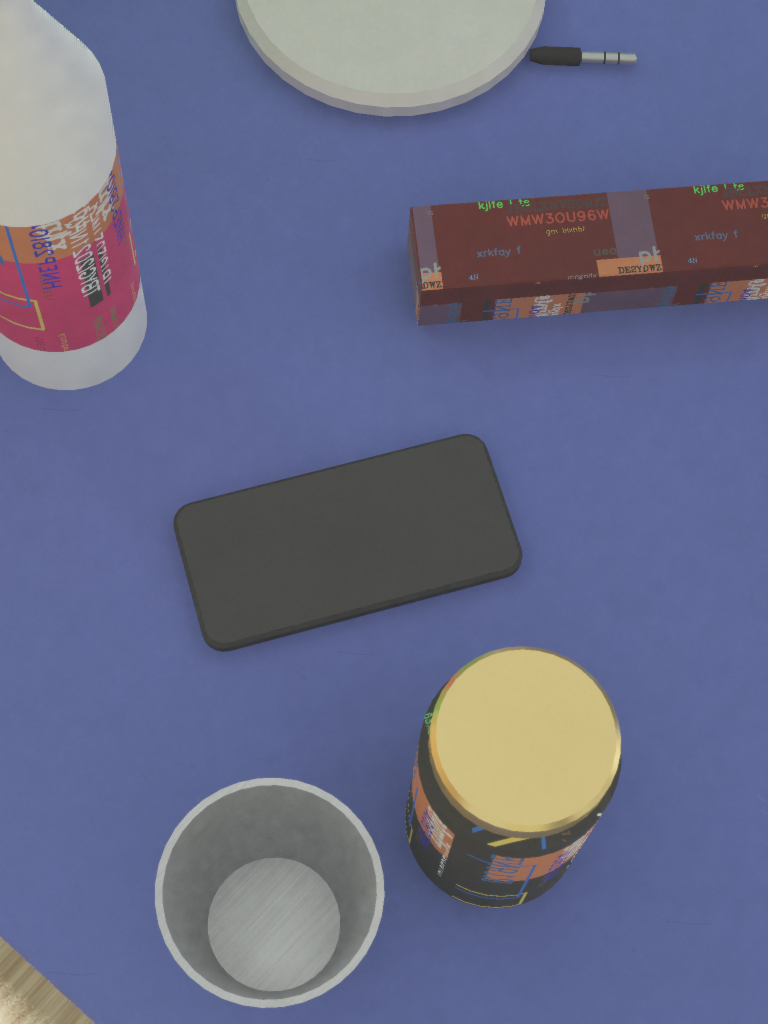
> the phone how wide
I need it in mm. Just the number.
74
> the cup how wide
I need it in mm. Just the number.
89
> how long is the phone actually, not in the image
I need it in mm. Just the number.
153
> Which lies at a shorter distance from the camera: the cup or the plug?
cup
